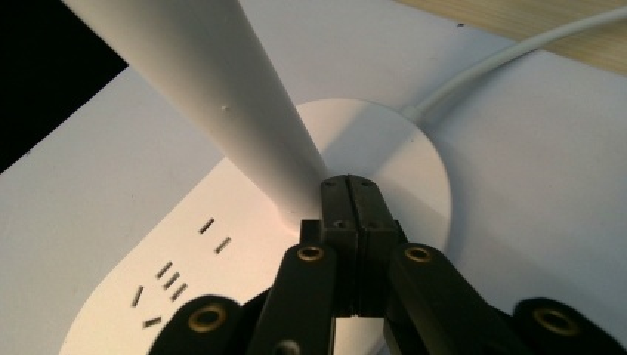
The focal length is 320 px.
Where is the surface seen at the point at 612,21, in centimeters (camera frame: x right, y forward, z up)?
(15.4, 16.4, 8.0)

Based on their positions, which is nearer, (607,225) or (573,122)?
(607,225)

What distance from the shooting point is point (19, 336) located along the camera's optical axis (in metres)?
0.18

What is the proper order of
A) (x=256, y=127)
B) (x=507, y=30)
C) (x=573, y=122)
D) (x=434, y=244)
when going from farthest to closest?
(x=507, y=30)
(x=573, y=122)
(x=434, y=244)
(x=256, y=127)

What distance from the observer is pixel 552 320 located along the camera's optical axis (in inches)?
2.17

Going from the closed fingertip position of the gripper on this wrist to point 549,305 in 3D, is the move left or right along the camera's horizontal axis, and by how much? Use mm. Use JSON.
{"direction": "right", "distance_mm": 33}

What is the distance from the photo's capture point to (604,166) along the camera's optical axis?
127 millimetres

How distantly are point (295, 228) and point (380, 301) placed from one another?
0.163ft

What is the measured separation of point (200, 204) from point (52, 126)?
241 mm

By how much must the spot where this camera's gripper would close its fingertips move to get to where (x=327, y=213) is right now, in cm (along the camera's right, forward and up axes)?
(-0.5, -3.4, 0.0)

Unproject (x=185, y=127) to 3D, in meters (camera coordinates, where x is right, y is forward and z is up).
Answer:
(-0.084, 0.212, 0.034)

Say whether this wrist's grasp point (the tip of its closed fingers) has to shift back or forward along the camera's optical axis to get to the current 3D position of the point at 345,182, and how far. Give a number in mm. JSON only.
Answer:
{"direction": "back", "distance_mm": 17}

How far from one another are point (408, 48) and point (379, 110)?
0.245 feet

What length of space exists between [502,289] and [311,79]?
0.15 m

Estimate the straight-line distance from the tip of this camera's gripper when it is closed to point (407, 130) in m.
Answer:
0.04

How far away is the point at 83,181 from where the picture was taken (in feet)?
0.72

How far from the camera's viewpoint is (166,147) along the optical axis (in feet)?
0.69

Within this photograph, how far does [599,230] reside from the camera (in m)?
0.12

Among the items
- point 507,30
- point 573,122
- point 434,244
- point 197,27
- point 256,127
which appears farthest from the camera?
point 507,30

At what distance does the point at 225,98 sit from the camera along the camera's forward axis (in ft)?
0.20

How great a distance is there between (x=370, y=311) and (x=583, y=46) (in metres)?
0.18

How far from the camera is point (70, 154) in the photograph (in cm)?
23.8

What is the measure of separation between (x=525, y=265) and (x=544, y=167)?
4.3 cm

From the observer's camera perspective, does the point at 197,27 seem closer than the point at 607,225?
Yes

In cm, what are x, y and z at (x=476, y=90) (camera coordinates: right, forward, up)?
(8.3, 16.1, 4.4)

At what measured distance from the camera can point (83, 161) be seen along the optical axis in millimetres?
229
